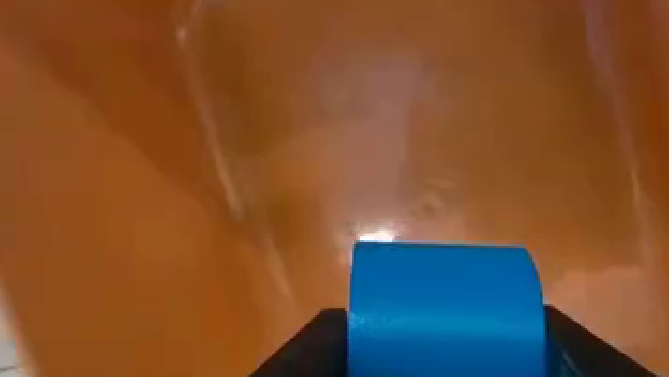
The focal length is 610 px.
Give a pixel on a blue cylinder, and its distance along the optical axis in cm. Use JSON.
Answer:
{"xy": [445, 353], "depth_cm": 8.5}

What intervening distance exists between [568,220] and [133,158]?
0.374ft

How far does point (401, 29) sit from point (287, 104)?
3.9 centimetres

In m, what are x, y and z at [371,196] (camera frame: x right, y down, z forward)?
(0.011, 0.002, 0.175)

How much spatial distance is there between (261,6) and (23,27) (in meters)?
0.060

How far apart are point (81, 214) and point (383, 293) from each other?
3.41 inches

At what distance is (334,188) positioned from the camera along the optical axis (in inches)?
7.03

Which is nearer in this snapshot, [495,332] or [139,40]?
[495,332]

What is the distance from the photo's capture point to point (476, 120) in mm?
160

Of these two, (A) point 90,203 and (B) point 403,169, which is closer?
(A) point 90,203

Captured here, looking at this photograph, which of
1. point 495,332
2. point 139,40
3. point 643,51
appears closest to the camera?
point 495,332

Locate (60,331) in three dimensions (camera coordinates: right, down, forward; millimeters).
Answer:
(-60, 32, 136)

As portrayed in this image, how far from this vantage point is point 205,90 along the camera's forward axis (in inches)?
7.07

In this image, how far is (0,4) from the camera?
0.442ft

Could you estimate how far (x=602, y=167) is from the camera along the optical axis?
0.494 feet

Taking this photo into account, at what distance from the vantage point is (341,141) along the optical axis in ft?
0.573

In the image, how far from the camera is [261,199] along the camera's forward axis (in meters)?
0.185

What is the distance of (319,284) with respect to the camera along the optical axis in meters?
0.186
